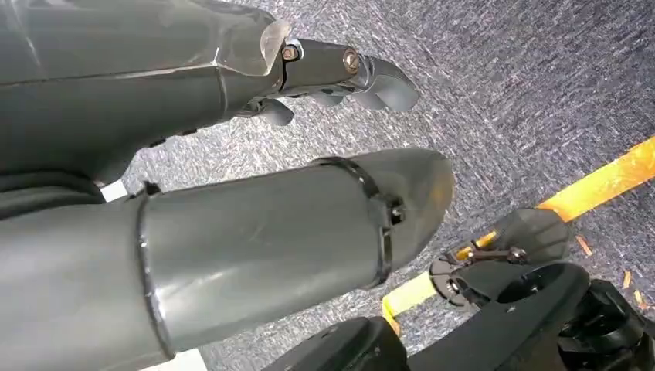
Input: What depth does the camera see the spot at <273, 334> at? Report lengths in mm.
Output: about 828 mm
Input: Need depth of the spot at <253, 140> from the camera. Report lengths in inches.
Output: about 32 in
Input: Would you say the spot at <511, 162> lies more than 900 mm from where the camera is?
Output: nope
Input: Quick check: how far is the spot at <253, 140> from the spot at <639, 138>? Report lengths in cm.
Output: about 71 cm
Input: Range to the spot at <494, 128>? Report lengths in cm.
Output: about 53 cm
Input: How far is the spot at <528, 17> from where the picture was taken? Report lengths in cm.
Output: about 49 cm
